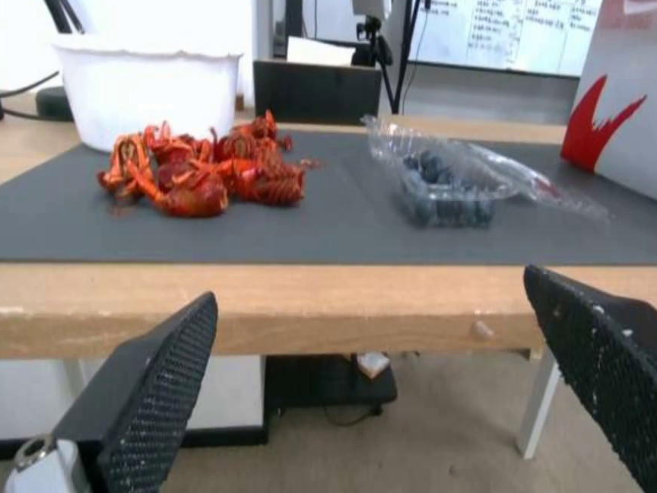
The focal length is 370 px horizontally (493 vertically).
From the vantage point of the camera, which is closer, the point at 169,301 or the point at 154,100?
the point at 169,301

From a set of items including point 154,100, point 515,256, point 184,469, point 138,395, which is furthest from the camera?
point 184,469

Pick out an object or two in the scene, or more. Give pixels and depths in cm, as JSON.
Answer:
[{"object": "mat", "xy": [338, 225], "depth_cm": 31.2}]

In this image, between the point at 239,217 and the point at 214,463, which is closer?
the point at 239,217

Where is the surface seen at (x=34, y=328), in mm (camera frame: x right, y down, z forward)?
(-160, 34, 203)

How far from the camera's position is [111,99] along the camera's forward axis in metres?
0.411

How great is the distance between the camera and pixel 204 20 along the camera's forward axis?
729mm

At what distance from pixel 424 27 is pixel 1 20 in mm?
2362

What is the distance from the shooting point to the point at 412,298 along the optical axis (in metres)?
0.231

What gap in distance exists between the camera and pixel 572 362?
9.4 centimetres

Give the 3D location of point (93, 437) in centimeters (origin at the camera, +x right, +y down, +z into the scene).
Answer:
(-4.2, 2.6, 6.6)

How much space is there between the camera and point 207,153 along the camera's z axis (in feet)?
1.248

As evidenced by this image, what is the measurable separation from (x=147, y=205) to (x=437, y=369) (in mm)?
1291

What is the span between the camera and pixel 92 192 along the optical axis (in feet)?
1.131

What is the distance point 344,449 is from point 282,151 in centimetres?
83.4

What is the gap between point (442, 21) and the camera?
253.7 cm

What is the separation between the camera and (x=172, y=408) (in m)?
0.090

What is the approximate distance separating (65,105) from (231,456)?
807mm
